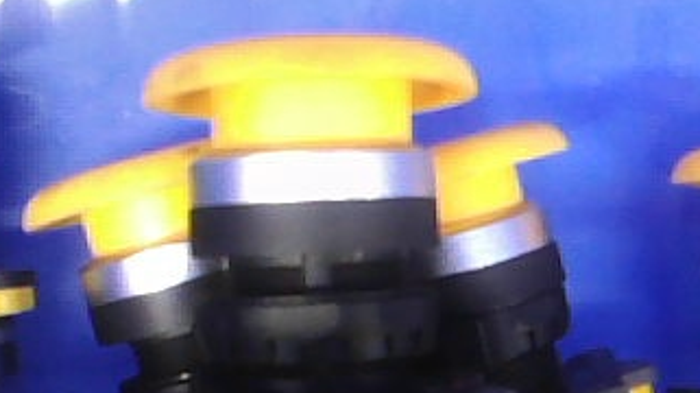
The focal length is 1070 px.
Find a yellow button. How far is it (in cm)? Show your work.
Pixel: (321, 88)
Edge pixels: (144, 94), (476, 88)
Size in pixels = sqrt((476 - 144)^2 + (94 - 88)^2) = 332 px
Actual size: about 3.7 cm
Depth = focal length * actual size / size in pixels = 1070 * 3.7 / 332 = 11.9 cm
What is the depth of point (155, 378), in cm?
14.0
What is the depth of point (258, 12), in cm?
17.1
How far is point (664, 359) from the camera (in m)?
0.17
